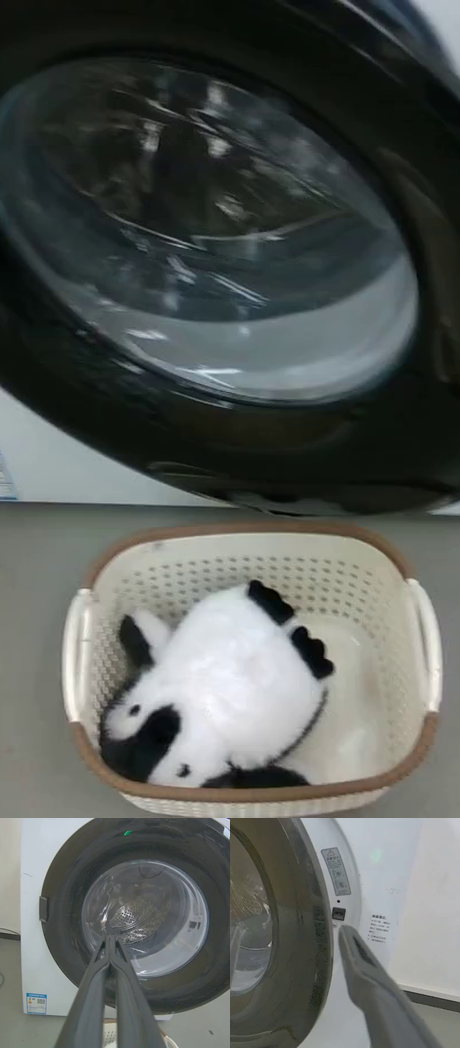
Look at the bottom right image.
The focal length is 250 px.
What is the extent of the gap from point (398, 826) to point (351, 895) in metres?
0.125

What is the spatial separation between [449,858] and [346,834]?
598 mm

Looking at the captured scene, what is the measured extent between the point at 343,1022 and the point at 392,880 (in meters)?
0.291

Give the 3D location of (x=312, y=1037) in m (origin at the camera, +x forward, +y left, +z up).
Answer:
(0.540, 0.069, -0.223)

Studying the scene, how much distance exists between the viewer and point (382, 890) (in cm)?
40.6

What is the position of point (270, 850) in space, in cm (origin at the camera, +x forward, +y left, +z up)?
(25.2, 7.8, 8.8)

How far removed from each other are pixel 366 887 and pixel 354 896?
30 millimetres

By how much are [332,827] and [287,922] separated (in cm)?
19.9

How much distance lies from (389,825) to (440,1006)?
0.863 meters

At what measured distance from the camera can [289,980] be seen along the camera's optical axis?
0.299 metres

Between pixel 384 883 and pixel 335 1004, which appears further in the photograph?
pixel 335 1004

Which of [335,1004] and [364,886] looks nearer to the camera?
[364,886]

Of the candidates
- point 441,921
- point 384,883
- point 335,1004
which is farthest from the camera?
point 441,921

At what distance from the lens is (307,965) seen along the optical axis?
276mm

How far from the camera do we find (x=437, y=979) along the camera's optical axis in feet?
3.359

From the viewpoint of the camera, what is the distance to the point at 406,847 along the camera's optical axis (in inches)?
14.96

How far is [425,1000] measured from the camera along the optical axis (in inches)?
41.68

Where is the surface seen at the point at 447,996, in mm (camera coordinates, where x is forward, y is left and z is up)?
(1037, -366, -231)

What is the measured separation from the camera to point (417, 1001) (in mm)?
1057

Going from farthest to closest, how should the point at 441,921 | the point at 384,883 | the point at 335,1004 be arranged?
the point at 441,921 → the point at 335,1004 → the point at 384,883

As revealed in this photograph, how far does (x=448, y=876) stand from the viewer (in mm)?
895

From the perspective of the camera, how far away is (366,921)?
42.7 centimetres
